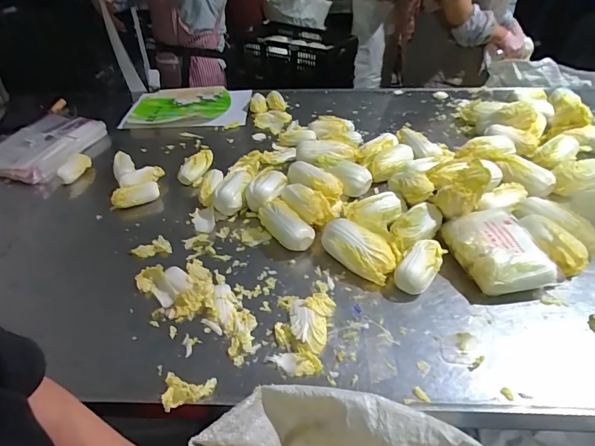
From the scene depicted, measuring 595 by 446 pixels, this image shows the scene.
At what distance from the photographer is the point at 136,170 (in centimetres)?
99.0

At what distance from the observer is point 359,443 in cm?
47.4

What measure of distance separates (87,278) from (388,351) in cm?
60.1

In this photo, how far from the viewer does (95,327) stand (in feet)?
2.295

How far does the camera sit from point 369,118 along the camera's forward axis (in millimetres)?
1300

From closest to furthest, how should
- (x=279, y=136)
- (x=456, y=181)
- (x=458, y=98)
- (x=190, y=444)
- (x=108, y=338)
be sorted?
(x=190, y=444)
(x=108, y=338)
(x=456, y=181)
(x=279, y=136)
(x=458, y=98)

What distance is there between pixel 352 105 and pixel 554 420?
1105 mm

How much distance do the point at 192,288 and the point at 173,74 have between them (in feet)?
3.521

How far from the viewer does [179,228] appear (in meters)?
0.892

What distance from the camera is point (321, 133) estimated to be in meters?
1.153

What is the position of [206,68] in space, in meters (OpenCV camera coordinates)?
(-0.347, -0.590, 1.505)

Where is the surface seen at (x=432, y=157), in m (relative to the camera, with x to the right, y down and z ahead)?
(0.343, -0.167, 1.018)

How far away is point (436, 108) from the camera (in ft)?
4.462

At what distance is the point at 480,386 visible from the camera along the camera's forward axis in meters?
0.608

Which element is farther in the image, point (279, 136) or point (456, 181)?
point (279, 136)

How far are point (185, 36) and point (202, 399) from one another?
1.235m

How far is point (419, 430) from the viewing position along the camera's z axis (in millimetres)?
456

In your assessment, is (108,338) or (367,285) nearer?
(108,338)

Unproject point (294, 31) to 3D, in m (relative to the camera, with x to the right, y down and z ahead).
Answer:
(-0.019, -1.102, 2.285)

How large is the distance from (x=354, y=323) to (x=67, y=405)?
43.0cm

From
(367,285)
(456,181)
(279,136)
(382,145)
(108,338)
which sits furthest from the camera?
(279,136)

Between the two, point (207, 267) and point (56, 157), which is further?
point (56, 157)

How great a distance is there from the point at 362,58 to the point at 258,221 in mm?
1996
